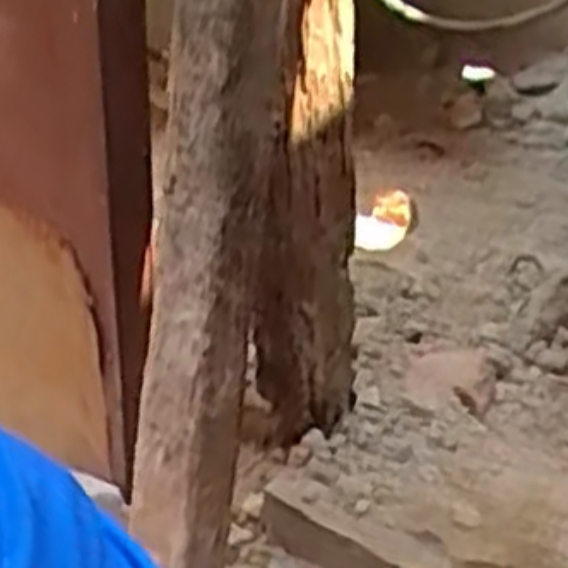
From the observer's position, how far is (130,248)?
2.362ft

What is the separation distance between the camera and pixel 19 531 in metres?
0.254

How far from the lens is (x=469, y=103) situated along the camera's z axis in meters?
1.513

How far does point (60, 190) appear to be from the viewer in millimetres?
737

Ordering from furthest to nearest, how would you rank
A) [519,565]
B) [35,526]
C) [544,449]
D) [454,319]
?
[454,319]
[544,449]
[519,565]
[35,526]

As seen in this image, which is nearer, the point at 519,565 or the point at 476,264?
the point at 519,565

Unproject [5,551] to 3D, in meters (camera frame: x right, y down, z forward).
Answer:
(-0.058, 0.056, 0.250)

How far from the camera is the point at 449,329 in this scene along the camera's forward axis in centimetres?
105.5

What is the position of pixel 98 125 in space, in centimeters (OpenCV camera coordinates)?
(-10.7, -9.1, 69.7)

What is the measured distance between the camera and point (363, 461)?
94.0cm

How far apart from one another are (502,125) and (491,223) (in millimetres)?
268

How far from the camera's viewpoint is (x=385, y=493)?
2.990 feet

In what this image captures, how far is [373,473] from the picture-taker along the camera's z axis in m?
0.930

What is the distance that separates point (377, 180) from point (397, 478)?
18.82 inches

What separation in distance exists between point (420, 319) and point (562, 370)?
0.131 m

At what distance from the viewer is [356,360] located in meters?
1.025

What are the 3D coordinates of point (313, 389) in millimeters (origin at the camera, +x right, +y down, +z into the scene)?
(23, 82, 939)

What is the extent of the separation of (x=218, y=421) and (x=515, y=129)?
3.017ft

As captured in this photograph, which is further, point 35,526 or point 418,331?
point 418,331

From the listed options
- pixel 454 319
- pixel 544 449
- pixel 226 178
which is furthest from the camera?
pixel 454 319

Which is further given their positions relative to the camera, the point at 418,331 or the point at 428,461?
the point at 418,331

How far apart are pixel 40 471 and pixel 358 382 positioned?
0.746 meters

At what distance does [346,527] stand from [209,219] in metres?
0.364
